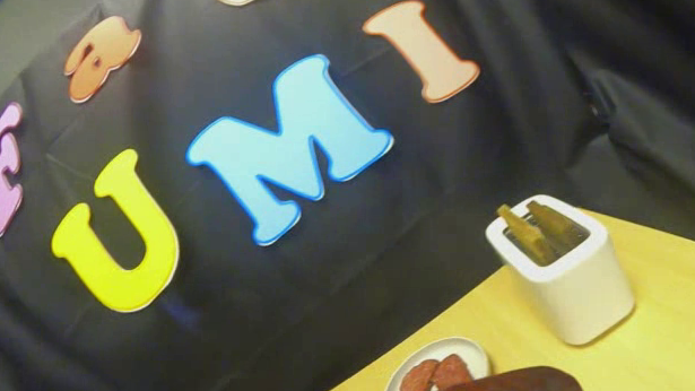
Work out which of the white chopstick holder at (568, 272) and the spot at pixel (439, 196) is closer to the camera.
the white chopstick holder at (568, 272)
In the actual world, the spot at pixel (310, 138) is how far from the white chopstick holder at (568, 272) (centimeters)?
approx. 58.0 centimeters
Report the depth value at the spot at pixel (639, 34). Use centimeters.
approx. 55.3 centimeters
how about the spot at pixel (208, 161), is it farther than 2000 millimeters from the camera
no
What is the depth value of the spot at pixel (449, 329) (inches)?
approx. 24.9 inches
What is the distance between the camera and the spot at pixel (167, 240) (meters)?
approx. 0.719 meters
